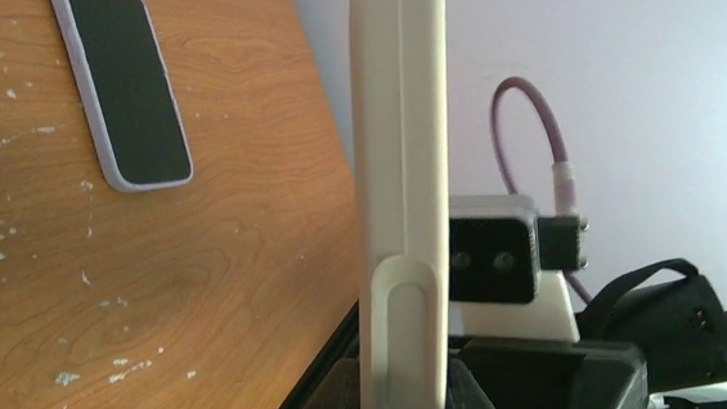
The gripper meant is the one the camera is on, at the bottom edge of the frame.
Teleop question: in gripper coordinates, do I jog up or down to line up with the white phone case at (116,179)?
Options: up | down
down
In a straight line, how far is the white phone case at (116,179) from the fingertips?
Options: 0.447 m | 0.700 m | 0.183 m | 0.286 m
0.286 m
